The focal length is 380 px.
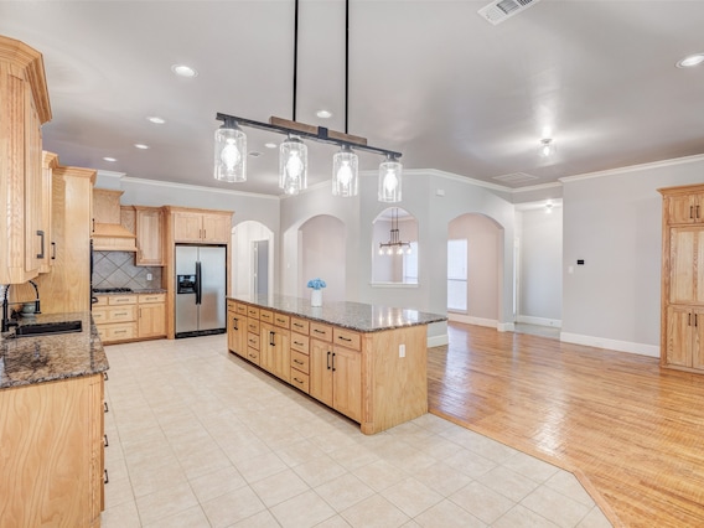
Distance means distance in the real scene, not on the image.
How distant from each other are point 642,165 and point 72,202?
25.0 feet

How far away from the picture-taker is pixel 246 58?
110 inches

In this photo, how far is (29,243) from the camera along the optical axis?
75.8 inches

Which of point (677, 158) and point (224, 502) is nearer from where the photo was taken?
point (224, 502)

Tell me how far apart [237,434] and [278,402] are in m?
0.69

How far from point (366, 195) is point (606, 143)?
335 centimetres

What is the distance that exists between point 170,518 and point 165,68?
3033 mm

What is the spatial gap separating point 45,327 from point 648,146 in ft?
21.7

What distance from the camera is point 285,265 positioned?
28.0 ft

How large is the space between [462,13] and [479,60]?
58cm

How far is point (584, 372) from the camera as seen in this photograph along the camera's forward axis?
4730 mm

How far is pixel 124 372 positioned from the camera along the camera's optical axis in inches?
190

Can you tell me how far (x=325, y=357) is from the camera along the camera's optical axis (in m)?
3.52

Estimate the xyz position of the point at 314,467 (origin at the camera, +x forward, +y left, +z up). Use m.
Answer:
(2.62, 0.25, -1.38)

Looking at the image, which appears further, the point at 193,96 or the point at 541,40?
the point at 193,96

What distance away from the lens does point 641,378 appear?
447 centimetres

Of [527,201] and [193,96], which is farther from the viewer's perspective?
[527,201]

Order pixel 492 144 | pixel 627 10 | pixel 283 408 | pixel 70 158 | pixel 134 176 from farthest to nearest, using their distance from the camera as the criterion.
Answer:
pixel 134 176, pixel 70 158, pixel 492 144, pixel 283 408, pixel 627 10

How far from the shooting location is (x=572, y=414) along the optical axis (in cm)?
346

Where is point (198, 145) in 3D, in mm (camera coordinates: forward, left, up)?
(4937, 1927, 1497)

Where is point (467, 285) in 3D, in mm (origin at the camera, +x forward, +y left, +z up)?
(8581, -2630, -489)

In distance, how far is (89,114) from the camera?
3.96 meters

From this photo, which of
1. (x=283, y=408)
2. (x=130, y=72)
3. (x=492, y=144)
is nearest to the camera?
(x=130, y=72)
